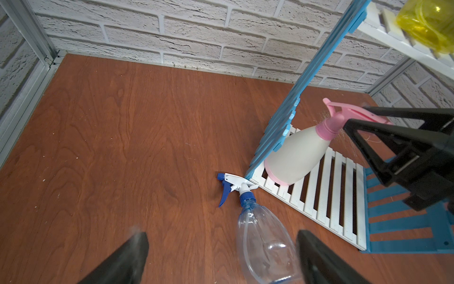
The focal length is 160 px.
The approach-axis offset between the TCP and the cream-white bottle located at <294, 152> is 7.7 inches.
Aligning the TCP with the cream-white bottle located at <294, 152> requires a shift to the right.
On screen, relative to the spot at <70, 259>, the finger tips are higher.
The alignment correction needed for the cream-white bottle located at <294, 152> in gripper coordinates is 5.2 inches right and 2.2 inches down.
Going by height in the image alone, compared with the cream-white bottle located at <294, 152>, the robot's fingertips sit lower.
